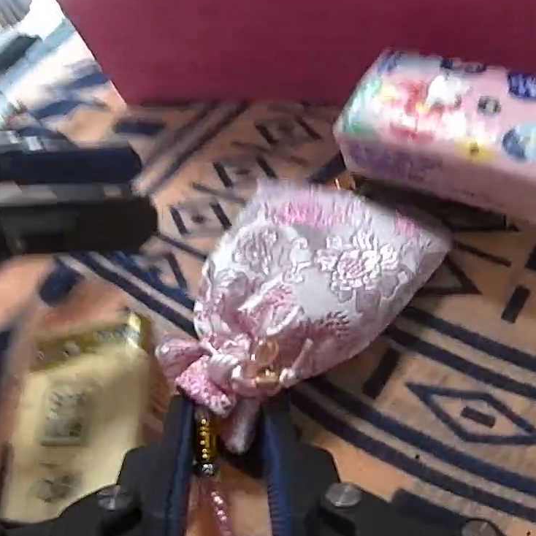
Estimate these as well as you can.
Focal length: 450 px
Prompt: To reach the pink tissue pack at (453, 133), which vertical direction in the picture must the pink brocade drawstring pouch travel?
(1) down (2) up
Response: 2

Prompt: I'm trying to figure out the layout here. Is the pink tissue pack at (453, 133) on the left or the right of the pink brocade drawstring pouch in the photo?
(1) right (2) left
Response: 1

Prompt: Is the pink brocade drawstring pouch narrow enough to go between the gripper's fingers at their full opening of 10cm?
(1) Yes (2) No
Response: 1

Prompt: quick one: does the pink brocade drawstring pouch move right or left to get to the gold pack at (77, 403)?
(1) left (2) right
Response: 1

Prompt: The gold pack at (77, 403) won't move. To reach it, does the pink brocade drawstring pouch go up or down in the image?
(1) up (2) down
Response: 2

